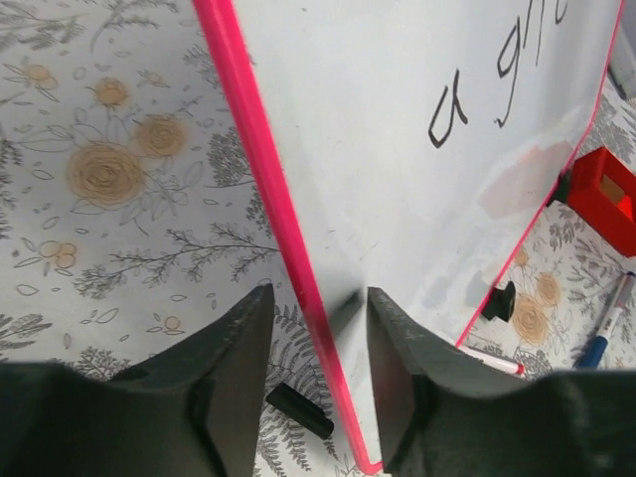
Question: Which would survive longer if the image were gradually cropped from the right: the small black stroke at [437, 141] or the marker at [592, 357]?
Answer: the small black stroke

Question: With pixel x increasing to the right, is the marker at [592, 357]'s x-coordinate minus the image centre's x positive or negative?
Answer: positive

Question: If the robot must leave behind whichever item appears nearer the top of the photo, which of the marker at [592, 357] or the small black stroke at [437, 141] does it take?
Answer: the marker

